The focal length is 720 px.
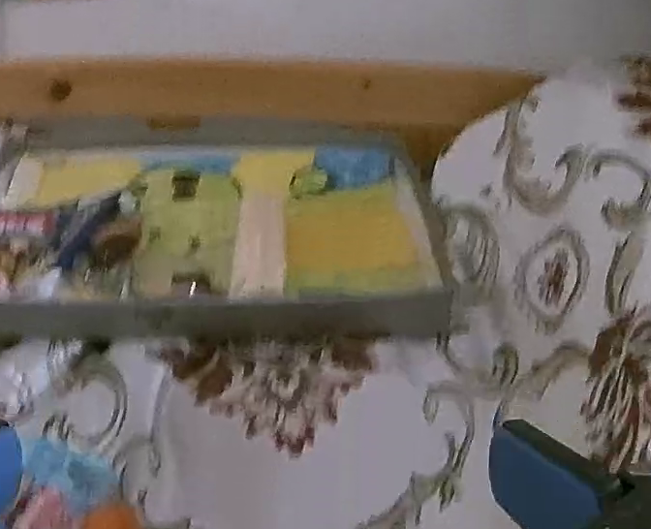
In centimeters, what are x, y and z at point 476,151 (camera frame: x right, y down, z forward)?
(12.1, -8.9, 56.6)

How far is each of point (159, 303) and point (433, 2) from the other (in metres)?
0.435

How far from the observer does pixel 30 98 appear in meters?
0.630

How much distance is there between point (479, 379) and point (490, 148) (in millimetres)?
209

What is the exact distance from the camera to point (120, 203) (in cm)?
58.0

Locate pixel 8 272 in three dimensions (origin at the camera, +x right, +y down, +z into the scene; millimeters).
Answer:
(-216, 6, 463)

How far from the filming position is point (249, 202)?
537mm

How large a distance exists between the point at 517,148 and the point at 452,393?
0.706ft

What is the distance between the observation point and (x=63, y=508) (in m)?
0.345

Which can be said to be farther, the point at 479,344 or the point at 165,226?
the point at 165,226

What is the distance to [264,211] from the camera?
523 mm

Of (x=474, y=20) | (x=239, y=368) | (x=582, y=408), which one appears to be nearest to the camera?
(x=582, y=408)

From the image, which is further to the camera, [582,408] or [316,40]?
[316,40]

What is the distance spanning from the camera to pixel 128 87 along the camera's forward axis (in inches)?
25.02

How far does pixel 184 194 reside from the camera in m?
0.605

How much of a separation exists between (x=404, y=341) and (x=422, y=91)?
0.935 ft

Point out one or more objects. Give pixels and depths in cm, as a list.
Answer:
- light blue packet (64, 507): 34.5 cm

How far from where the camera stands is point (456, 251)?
50.6 centimetres
